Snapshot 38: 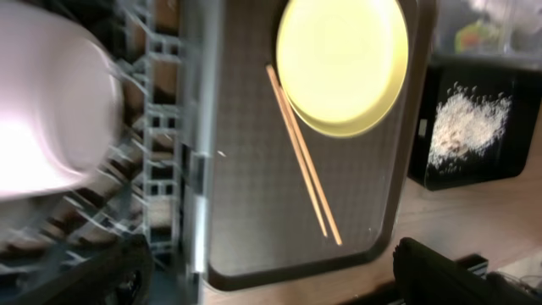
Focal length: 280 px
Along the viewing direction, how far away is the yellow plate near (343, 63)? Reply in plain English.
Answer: About 13.2 in.
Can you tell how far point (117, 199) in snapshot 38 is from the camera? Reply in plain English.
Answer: Roughly 10.5 in from the viewpoint.
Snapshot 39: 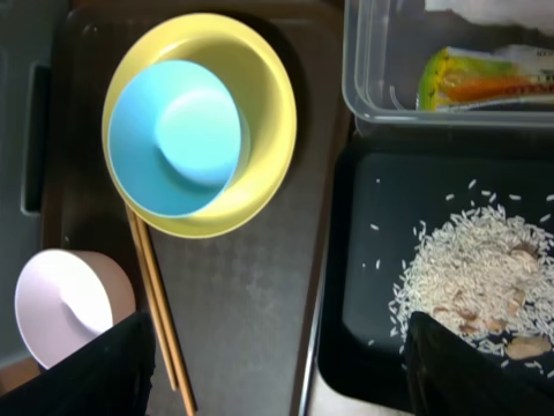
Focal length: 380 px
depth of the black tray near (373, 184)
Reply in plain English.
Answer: Maybe 11.3 in.
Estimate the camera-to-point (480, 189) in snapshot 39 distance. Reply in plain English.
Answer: About 10.4 in.
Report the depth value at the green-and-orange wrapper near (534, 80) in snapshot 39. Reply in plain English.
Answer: 8.9 in or so.
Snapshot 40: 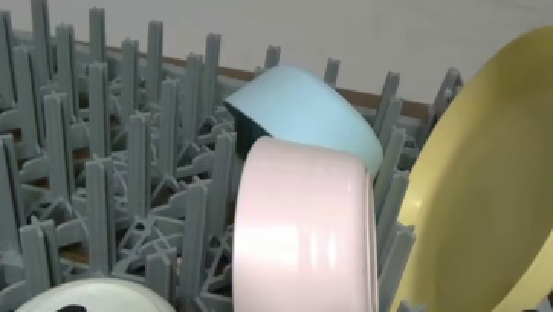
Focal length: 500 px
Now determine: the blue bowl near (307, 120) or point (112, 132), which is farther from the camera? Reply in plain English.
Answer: Point (112, 132) is further away.
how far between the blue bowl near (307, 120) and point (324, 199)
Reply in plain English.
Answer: Roughly 3.9 in.
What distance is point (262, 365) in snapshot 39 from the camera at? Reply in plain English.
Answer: Looks like 13.0 in.
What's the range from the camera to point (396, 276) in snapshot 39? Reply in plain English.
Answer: I'd estimate 11.3 in.
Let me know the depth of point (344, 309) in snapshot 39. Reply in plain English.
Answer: Around 11.9 in.
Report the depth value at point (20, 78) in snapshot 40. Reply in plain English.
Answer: Estimated at 14.5 in.
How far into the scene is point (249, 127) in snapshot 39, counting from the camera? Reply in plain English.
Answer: It's about 12.3 in away.
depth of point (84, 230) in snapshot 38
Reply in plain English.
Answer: About 10.3 in.
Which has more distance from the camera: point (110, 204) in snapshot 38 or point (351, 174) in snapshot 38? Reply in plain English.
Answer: point (351, 174) in snapshot 38
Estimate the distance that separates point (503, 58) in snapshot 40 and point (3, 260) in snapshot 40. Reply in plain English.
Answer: Around 12.5 in.
